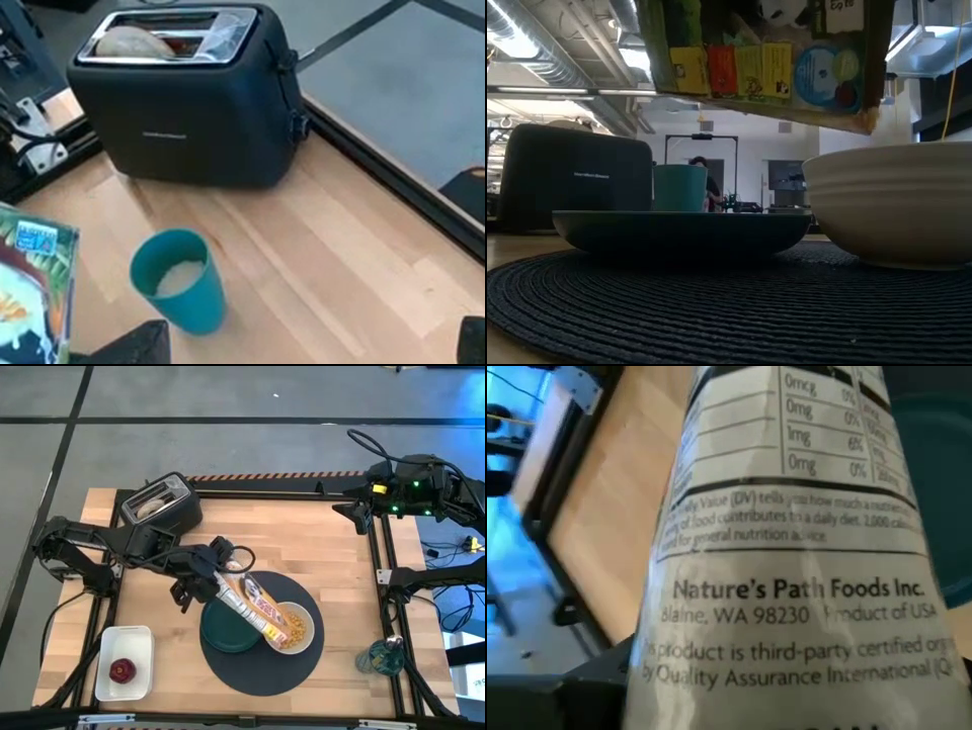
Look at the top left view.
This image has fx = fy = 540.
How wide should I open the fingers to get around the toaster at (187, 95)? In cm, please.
Approx. 25.4 cm.
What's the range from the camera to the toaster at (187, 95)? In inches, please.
Approx. 21.8 in.
